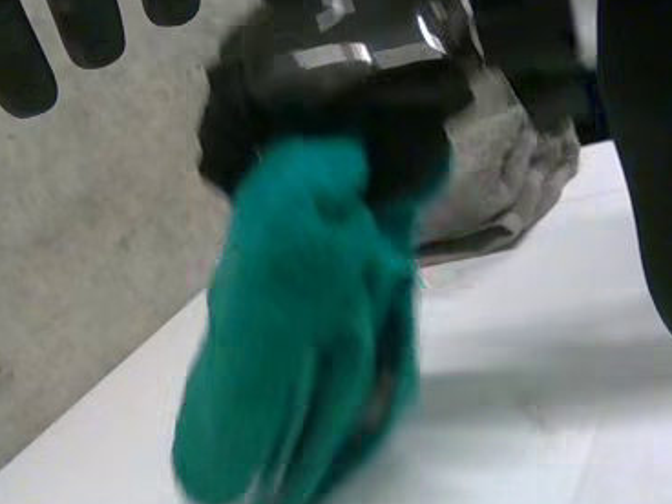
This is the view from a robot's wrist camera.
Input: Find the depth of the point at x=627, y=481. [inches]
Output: about 13.1 inches
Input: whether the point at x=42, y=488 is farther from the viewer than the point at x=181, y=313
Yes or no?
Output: no
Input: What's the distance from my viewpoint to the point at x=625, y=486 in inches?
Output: about 13.0 inches
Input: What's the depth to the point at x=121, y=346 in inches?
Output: about 30.9 inches
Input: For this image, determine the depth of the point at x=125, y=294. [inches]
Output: about 31.4 inches
